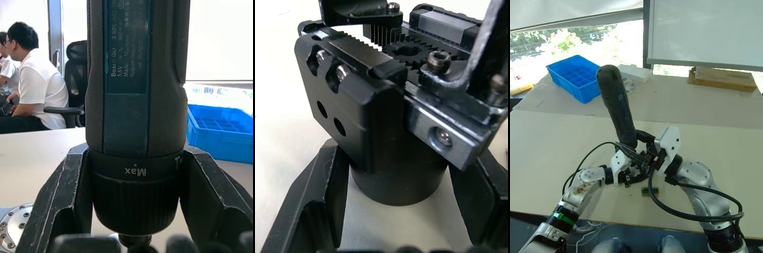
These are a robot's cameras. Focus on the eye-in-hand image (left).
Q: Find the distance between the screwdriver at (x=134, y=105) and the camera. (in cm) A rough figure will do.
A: 7
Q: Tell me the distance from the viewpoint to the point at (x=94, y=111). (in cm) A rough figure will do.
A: 7
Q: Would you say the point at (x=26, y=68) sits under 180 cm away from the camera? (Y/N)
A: Y
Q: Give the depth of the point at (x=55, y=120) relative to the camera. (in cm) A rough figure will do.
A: 131
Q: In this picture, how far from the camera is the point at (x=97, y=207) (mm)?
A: 83
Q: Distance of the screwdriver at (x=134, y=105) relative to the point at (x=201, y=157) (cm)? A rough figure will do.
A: 3
